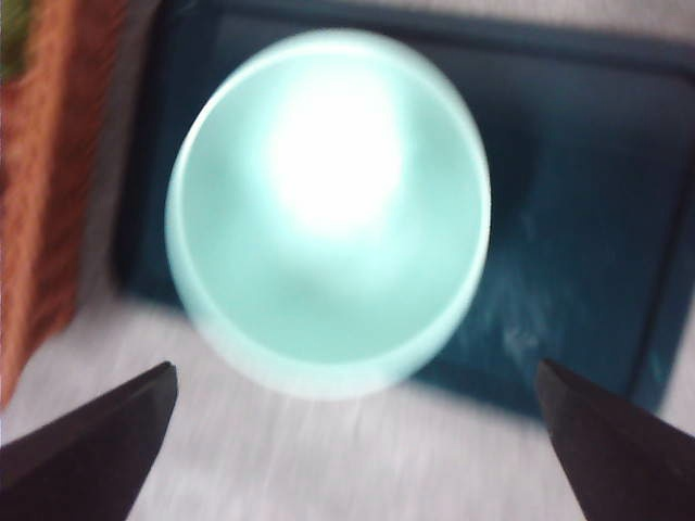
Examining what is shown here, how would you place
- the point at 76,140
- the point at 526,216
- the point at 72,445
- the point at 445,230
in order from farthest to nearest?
the point at 76,140 > the point at 526,216 > the point at 445,230 > the point at 72,445

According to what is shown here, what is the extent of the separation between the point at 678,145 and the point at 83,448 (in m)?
0.219

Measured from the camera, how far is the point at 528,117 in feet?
0.676

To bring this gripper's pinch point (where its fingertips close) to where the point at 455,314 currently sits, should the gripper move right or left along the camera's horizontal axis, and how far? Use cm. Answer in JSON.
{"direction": "right", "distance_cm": 3.3}

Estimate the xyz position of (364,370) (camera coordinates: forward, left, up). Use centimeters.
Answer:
(17.7, -0.3, -4.0)

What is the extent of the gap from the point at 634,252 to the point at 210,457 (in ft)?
0.726

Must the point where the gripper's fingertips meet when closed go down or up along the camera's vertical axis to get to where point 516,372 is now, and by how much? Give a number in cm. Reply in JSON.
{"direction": "down", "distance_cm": 2.0}

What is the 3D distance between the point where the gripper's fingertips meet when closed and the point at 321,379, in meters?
0.062

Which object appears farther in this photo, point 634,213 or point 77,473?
point 634,213

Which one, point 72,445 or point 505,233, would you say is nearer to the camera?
point 72,445

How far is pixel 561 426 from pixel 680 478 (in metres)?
0.034

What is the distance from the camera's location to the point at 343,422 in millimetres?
236

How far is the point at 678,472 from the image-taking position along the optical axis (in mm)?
75

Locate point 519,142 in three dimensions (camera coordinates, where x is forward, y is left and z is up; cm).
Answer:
(20.7, -6.9, 4.9)

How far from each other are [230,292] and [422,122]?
100 millimetres

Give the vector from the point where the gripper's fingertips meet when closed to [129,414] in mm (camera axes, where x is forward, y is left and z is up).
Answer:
(-22, 48, -2)

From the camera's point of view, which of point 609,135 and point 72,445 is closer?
point 72,445

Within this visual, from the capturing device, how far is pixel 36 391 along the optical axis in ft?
0.907

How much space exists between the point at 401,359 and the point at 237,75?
11.7 centimetres

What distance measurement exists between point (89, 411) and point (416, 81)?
0.423ft

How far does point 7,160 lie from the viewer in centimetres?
25.4

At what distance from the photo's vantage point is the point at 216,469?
0.252 meters

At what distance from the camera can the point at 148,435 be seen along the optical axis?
0.356 ft

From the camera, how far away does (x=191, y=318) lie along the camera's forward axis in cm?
25.2

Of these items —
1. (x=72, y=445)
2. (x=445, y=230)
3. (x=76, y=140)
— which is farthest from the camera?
(x=76, y=140)

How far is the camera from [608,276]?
7.93 inches

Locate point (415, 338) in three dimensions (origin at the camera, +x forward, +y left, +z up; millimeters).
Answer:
(174, -21, -28)
